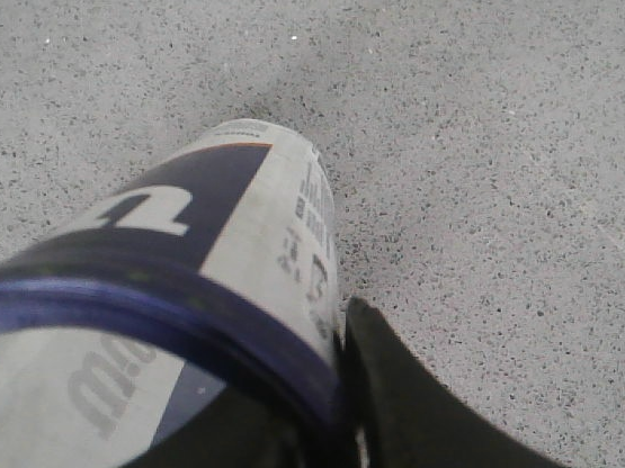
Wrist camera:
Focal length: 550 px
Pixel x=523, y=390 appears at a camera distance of 291 millimetres.
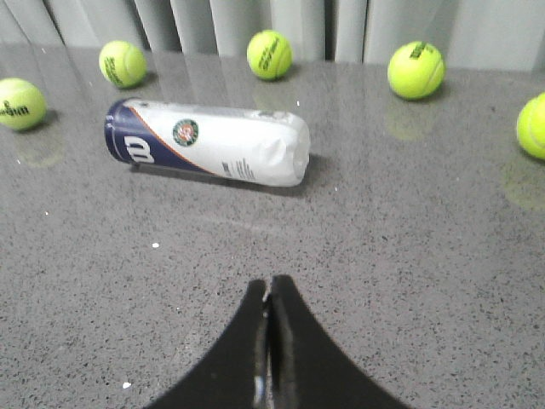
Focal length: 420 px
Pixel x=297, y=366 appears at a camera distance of 72 millimetres.
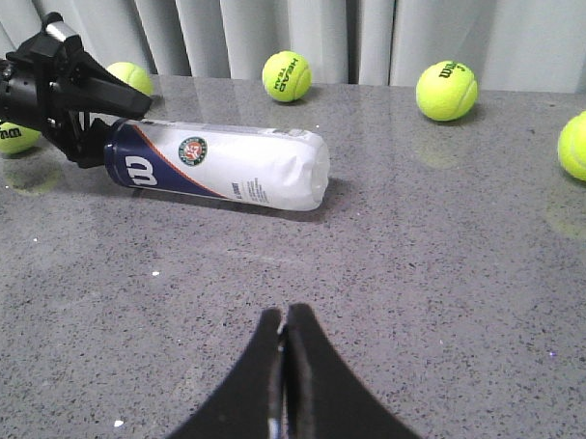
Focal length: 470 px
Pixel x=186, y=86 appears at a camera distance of 761 millimetres.
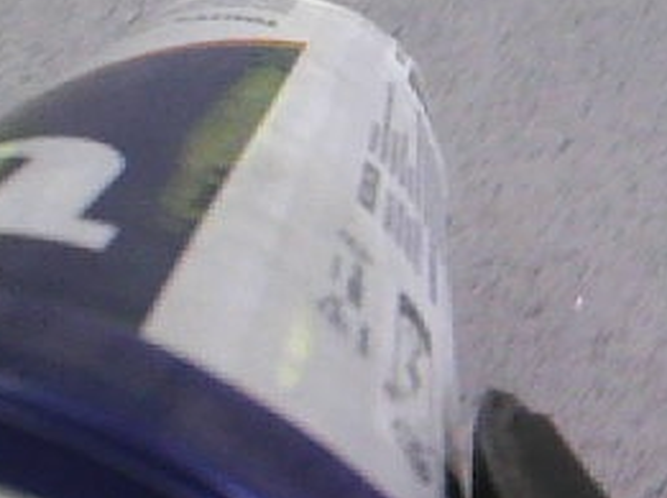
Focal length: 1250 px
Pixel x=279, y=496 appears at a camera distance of 85 millimetres.
